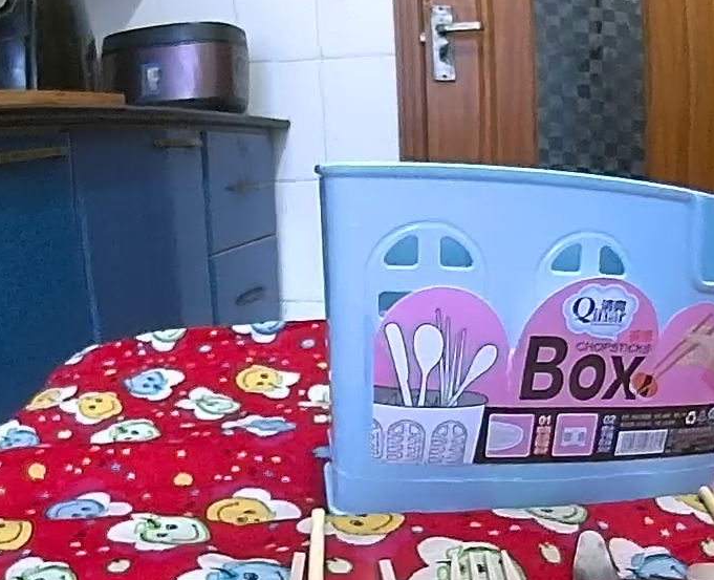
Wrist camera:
[request] Judging from the image, how far is pixel (40,560) from pixel (543,417)? Answer in millimetres.
[reply] That's roughly 197 millimeters.
[request] Judging from the image, how far is pixel (651,485) from pixel (680,306)? Answer in millimetres.
[reply] That's roughly 79 millimeters.
[request] Judging from the image, how far is pixel (306,201) from pixel (550,273)? Answer in millimetres.
[reply] That's roughly 1335 millimeters.
[request] Estimate depth: pixel (550,273). Answer in millimetres.
[reply] Roughly 230 millimeters.
[request] Find the distance between pixel (40,560) and the camera. Answer in millimetres.
[reply] About 197 millimeters from the camera.
[request] Tell me the distance from the camera to pixel (543,417). Answer in millimetres.
[reply] 242 millimeters.
